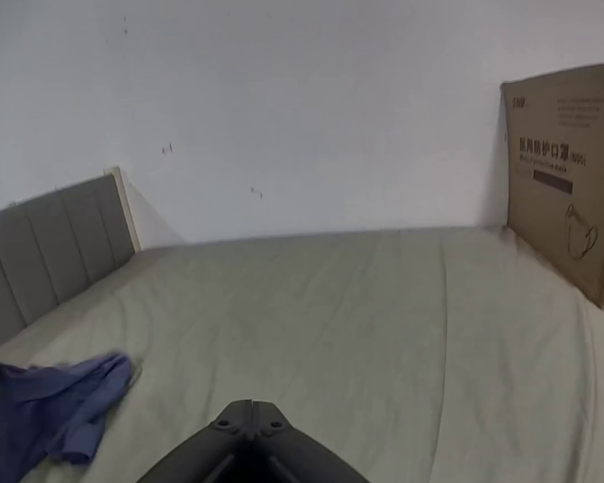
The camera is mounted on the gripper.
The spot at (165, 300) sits 30.0 inches from the camera.
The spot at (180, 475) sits 2.3 inches from the camera.
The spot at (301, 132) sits 42.5 inches from the camera.
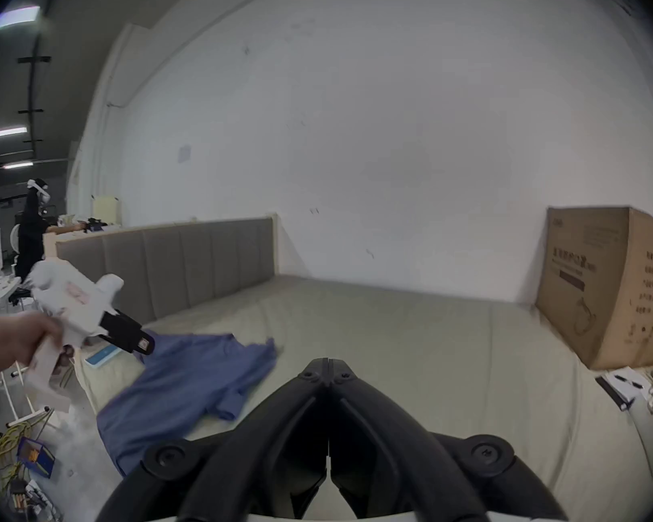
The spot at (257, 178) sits 55.9 inches from the camera.
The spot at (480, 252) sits 37.3 inches from the camera.
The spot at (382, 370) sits 19.9 inches from the camera.
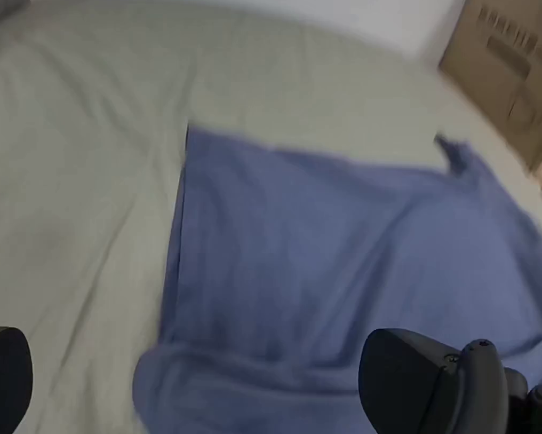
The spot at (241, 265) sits 9.5 inches from the camera.
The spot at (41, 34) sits 15.9 inches from the camera.
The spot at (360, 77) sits 23.8 inches from the camera.
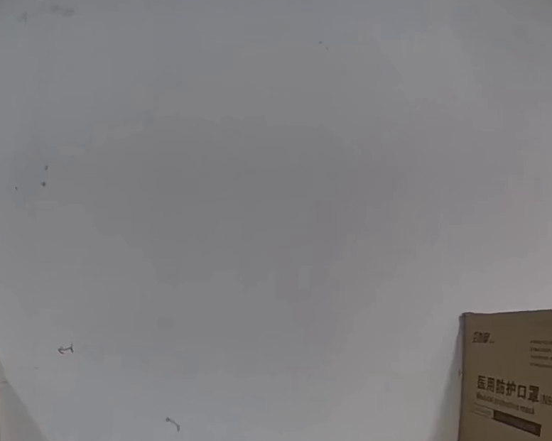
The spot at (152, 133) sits 49.9 inches from the camera.
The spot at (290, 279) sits 46.9 inches from the camera.
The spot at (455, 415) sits 45.4 inches from the camera.
